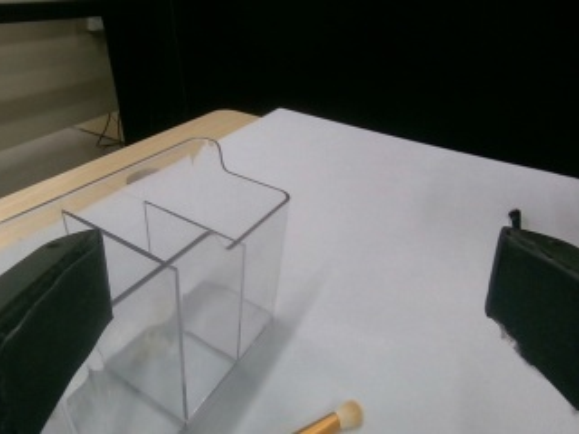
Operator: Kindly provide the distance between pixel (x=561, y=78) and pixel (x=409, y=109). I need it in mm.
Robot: The direct distance between pixel (x=561, y=78) and pixel (x=409, y=109) works out to 316 millimetres.
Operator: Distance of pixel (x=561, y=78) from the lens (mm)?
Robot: In camera coordinates, pixel (x=561, y=78) has a depth of 878 millimetres.
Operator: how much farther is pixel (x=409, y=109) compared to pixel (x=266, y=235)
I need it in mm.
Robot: Seen from the camera, pixel (x=409, y=109) lies further off than pixel (x=266, y=235) by about 869 millimetres.
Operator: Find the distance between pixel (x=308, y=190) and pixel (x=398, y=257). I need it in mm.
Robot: From pixel (x=308, y=190) to pixel (x=398, y=257) it is 113 millimetres.
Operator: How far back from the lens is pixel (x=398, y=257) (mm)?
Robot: The camera sees pixel (x=398, y=257) at a depth of 303 millimetres.
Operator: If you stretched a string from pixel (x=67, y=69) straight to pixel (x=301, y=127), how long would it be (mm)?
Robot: The Euclidean distance from pixel (x=67, y=69) to pixel (x=301, y=127) measures 1322 millimetres.
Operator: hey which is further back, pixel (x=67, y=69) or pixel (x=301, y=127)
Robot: Checking pixel (x=67, y=69) against pixel (x=301, y=127), the farther from the camera turns out to be pixel (x=67, y=69).
